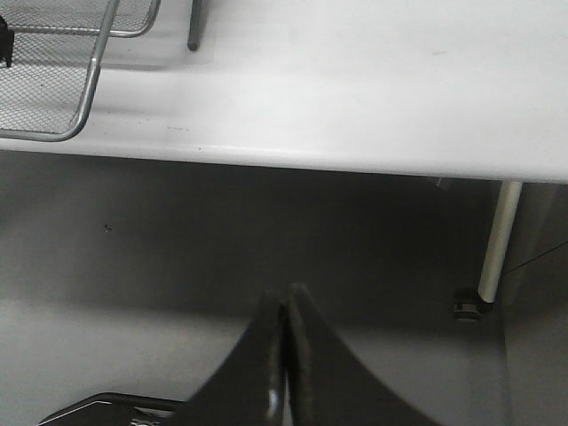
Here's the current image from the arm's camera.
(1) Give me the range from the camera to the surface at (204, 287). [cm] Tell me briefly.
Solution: Around 109.0 cm.
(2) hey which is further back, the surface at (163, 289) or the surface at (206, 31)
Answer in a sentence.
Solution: The farther one is the surface at (163, 289).
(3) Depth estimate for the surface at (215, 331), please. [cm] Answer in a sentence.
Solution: That's 105.4 cm.
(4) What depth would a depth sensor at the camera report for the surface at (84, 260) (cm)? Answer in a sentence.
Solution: It's 112.9 cm away.
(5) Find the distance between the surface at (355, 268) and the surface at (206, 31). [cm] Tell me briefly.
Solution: Approximately 76.5 cm.
